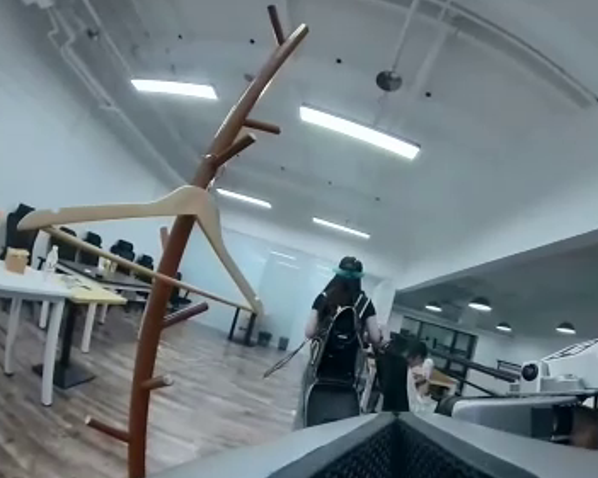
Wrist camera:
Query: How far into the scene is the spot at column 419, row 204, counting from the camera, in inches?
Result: 176in
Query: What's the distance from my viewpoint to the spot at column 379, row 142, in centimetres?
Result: 236cm
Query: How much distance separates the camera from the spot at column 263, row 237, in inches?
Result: 246in
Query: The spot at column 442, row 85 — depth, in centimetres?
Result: 223cm
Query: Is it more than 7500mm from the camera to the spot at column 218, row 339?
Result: no
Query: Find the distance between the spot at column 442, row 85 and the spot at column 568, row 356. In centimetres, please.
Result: 294cm
